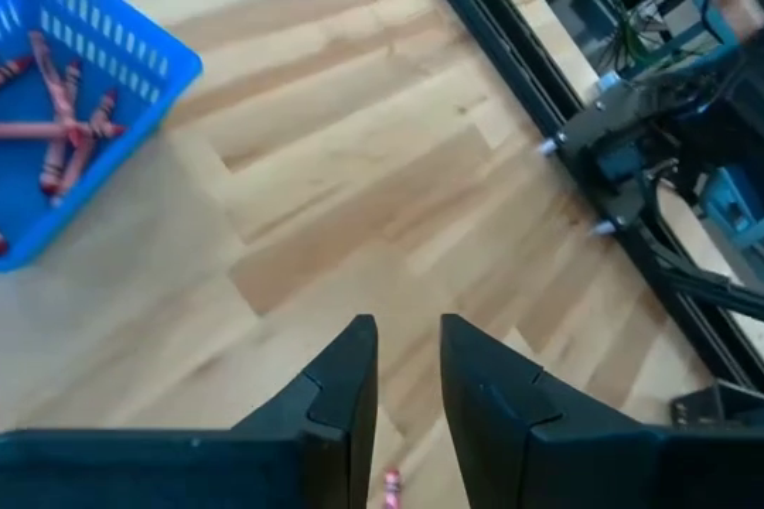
**Question:** Moving the pink crayon seen at (x=53, y=163) toward the blue basket seen at (x=137, y=61): up or down, as seen in the picture?
**Answer:** up

**Question:** If the gripper wants to line up with the pink crayon seen at (x=53, y=163), which way should it move laterally?
**Answer:** left

**Question:** Does the gripper overshoot the pink crayon seen at (x=53, y=163) with its fingertips when it advances 130 millimetres in its pointing direction?
**Answer:** nope

**Question:** If the camera-carrying gripper advances 89 millimetres, do the fingertips travel past the point even with the blue basket seen at (x=137, y=61)?
**Answer:** nope

**Question:** Quick check: is the blue basket seen at (x=137, y=61) left or right of the hand in the frame?
**Answer:** left

